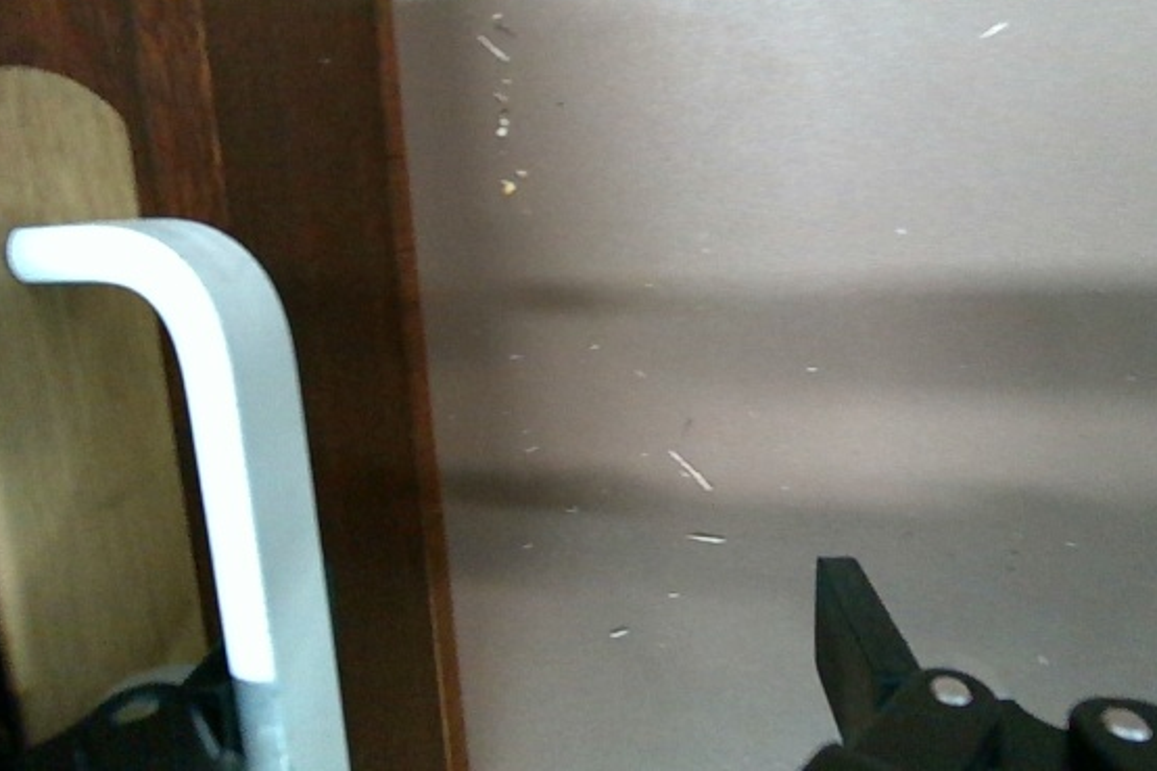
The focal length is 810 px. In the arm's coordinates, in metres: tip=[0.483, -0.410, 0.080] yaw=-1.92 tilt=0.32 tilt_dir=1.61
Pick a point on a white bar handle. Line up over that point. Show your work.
White bar handle: at (232, 458)
Going straight down, the gripper lands at: (684, 422)
Gap right in the image ≈ -0.020 m
Gap up in the image ≈ 0.053 m, ignoring height (the point only appears below the landing spot because of the viewpoint)
Image right, in the arm's axes = (cos(yaw), sin(yaw)) = (cos(-1.92), sin(-1.92)) = (-0.342, -0.940)
Image up, in the arm's axes = (-sin(yaw), cos(yaw)) = (0.940, -0.342)
Move = gap right × image right + gap up × image up = -0.020 × (-0.342, -0.940) + 0.053 × (0.940, -0.342) = (0.057, 0.001) m
New position = tip + move = (0.483, -0.410) + (0.057, 0.001) = (0.540, -0.409) m
Distance to move = √(0.057² + 0.001²) = 0.057 m
Lined up before moving (within 0.02 m)? 0.057 ≥ 0.02, so no
